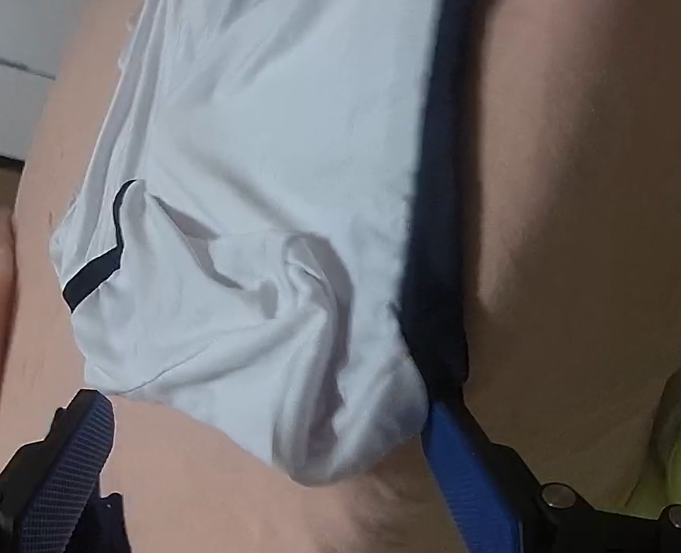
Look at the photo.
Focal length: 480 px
> Farther one, the spot at x=121, y=36 or the spot at x=450, y=113? Tell me briefly.
Farther: the spot at x=121, y=36
> How far does the spot at x=203, y=347 lie from the point of view of this shot, in cm? Tell me briefly.
Roughly 17 centimetres.
> Depth to the spot at x=348, y=259, please. Measure in cm. Tell me briefly.
It's roughly 13 centimetres from the lens.
> depth of the spot at x=361, y=281
Measure in cm. Tell me briefly.
Approximately 13 centimetres.
> Please report the distance between the lens and the spot at x=102, y=548. Measure in cm. Tell me briefly.
About 23 centimetres from the camera.
> From the camera, how far is the spot at x=14, y=233, in cm? Tell me briefly.
Roughly 104 centimetres.
> how far away is the spot at x=450, y=113 from the spot at x=102, y=548
Measure in cm. Tell me briefly.
Around 29 centimetres.
